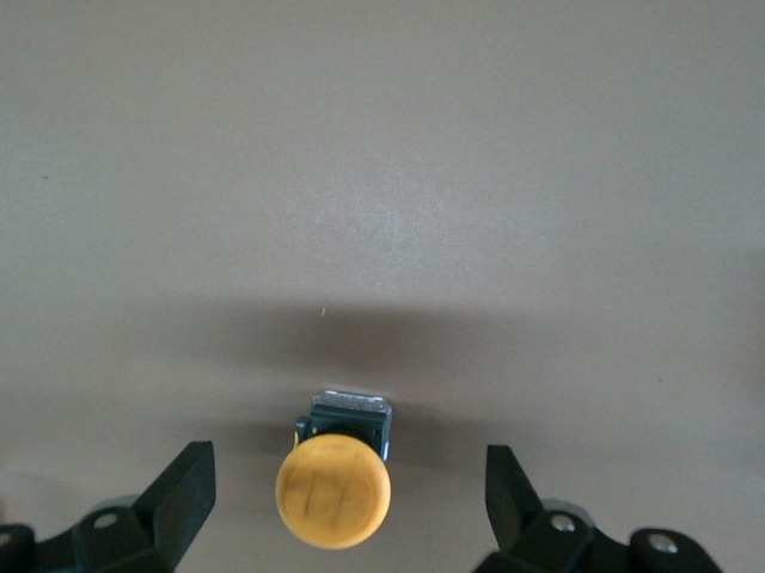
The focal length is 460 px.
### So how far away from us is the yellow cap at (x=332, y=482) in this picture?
The yellow cap at (x=332, y=482) sits about 14.9 cm away.

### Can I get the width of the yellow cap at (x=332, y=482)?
I'd say 3.7 cm.

